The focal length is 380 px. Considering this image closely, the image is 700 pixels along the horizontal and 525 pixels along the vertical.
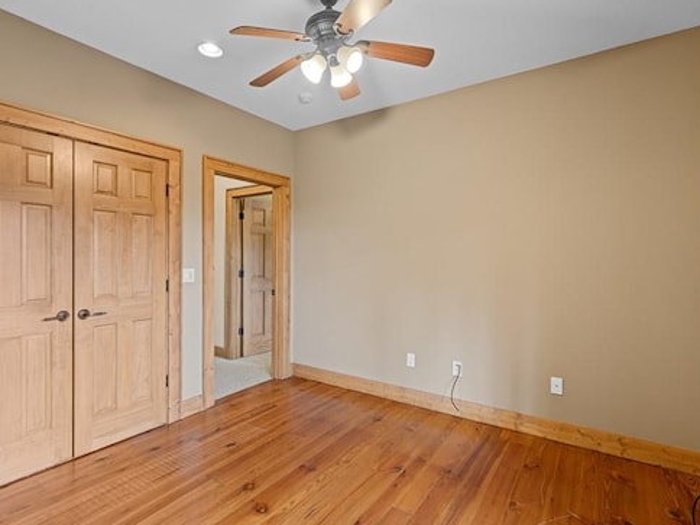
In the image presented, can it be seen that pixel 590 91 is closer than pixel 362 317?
Yes

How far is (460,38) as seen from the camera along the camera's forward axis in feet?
8.00

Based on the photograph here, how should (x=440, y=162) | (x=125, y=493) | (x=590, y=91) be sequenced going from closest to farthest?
(x=125, y=493)
(x=590, y=91)
(x=440, y=162)

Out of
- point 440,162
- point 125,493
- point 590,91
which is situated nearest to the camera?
point 125,493

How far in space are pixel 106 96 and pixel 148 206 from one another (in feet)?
2.59

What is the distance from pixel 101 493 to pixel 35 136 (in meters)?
2.12

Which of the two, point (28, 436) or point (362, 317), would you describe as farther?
point (362, 317)

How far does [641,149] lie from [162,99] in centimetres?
342

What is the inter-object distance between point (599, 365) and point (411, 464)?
4.74 feet

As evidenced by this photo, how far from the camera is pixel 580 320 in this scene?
270 cm

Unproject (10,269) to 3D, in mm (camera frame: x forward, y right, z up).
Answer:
(2220, -1974, -40)

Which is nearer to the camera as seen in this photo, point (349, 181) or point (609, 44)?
point (609, 44)

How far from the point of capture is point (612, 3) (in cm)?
210

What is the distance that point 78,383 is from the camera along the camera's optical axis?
254 cm

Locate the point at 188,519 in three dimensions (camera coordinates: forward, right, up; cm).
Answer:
(196, -81, -130)

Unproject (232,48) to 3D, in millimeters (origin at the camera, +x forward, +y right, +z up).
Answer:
(2546, -793, 1440)

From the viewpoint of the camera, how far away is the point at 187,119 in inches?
124

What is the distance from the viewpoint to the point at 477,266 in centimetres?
311

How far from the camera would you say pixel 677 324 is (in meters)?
2.40

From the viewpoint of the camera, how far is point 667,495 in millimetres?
2175

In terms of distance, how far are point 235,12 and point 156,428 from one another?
2943 millimetres

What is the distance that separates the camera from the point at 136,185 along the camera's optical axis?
2.82 metres

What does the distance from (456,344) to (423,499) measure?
4.42 ft
